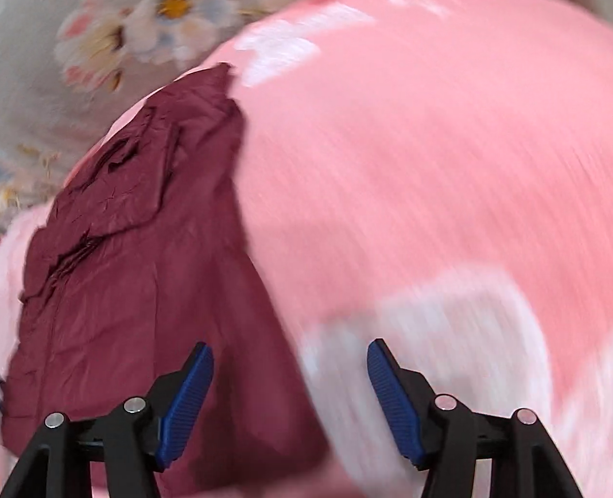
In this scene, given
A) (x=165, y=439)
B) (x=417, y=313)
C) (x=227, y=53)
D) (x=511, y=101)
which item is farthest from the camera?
(x=227, y=53)

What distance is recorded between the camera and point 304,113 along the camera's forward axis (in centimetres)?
26.7

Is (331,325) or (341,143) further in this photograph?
(341,143)

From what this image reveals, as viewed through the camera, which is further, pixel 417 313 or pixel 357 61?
pixel 357 61

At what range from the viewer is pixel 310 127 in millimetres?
250

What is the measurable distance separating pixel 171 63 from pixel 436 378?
66.1cm

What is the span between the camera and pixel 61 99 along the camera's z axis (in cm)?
39.6

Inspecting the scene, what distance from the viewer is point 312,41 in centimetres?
37.2

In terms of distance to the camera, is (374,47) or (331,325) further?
(374,47)

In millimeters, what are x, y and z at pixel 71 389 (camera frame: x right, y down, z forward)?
(-198, 117, 172)

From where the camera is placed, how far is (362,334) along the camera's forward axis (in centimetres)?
13.5

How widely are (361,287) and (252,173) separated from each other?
0.15 meters

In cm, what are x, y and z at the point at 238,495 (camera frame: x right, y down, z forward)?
(-3.2, 12.3, 10.8)

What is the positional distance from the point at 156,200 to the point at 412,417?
0.26m

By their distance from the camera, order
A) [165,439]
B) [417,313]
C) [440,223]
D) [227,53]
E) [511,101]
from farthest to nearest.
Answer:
[227,53] > [511,101] > [440,223] > [417,313] > [165,439]

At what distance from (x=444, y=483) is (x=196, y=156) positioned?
29.5cm

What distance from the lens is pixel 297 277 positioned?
0.17 meters

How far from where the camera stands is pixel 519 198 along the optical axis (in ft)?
0.45

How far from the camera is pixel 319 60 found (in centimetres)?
32.3

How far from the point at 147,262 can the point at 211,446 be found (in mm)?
149

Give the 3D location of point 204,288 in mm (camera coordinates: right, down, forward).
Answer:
(-64, 24, 177)

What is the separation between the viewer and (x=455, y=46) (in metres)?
0.25

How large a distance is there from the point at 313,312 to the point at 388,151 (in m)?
0.12
